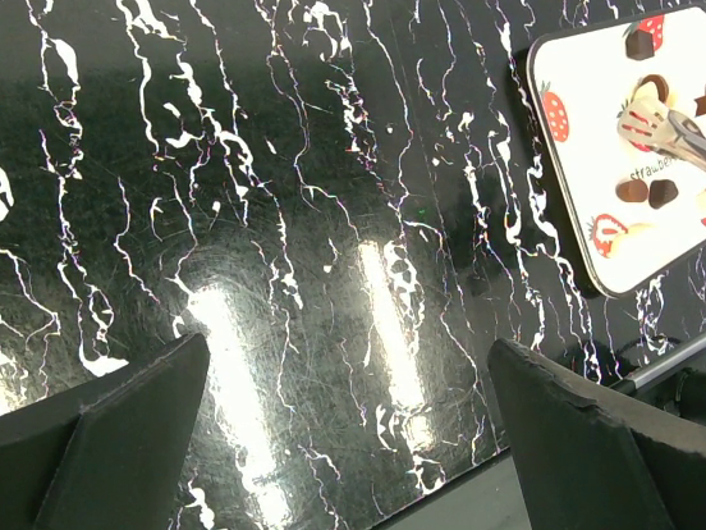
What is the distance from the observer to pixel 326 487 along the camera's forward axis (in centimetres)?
35.5

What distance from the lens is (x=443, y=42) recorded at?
439mm

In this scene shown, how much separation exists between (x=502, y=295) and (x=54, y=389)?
1.145 feet

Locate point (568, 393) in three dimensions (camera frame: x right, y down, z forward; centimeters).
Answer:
(4.2, 2.5, 9.7)

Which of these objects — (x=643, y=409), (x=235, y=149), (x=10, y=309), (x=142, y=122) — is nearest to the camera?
(x=643, y=409)

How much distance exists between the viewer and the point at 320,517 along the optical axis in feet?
1.148

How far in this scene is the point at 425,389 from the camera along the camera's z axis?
0.400 m

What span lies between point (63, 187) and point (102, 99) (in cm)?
6.1

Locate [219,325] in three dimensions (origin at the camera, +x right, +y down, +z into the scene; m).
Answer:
(-0.089, 0.041, 0.331)

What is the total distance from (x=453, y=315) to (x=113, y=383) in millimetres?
346

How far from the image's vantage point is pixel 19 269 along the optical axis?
283 millimetres

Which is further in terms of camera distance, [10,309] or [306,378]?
[306,378]

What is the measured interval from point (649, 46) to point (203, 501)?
63.0cm

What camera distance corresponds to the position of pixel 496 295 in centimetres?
44.2

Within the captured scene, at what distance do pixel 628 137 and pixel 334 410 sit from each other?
0.435m

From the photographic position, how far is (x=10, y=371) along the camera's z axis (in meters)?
0.276

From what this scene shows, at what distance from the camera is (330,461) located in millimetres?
358

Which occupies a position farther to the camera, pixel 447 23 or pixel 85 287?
pixel 447 23

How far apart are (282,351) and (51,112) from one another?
8.10 inches

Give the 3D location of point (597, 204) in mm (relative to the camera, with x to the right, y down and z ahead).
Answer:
(249, -62, 506)

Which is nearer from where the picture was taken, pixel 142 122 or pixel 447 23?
pixel 142 122

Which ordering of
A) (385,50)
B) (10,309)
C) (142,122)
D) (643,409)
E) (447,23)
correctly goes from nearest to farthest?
(643,409) → (10,309) → (142,122) → (385,50) → (447,23)

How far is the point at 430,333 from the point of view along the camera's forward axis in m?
0.406
